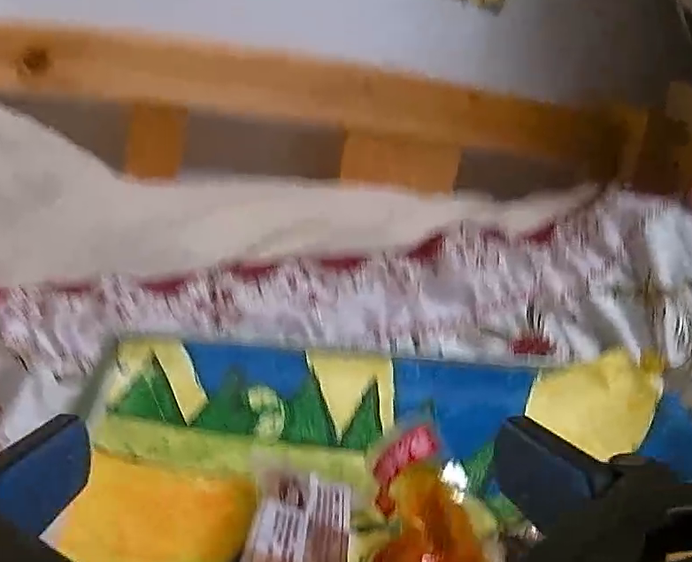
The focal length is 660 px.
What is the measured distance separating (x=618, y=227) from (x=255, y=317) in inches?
12.70

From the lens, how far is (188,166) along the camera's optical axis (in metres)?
0.536

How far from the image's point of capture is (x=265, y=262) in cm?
46.9

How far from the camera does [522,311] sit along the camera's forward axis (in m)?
0.485

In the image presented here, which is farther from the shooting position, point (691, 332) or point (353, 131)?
point (353, 131)

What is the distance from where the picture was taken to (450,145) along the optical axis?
60.6cm

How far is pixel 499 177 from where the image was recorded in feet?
2.087

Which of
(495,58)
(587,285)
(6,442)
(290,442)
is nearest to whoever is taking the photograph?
(6,442)

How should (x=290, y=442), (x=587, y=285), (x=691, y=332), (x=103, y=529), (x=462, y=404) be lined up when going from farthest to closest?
(x=587, y=285), (x=691, y=332), (x=462, y=404), (x=290, y=442), (x=103, y=529)

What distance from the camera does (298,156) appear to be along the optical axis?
56.5cm

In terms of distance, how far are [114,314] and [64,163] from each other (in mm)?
137

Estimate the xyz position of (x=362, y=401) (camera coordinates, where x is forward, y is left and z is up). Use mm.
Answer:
(395, -10, -73)

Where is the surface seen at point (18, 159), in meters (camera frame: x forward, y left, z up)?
(0.447, 0.247, 0.092)

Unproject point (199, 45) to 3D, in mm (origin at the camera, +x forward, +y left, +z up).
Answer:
(503, 118, 193)

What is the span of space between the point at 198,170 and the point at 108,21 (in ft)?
0.526

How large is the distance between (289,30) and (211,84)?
11.0 cm

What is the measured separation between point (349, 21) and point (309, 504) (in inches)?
18.65

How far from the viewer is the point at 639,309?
0.481 m

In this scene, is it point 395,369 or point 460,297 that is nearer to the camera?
point 395,369

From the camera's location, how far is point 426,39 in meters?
0.622

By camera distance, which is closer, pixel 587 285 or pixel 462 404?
pixel 462 404

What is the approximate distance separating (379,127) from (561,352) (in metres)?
0.257

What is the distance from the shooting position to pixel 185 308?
1.451 ft
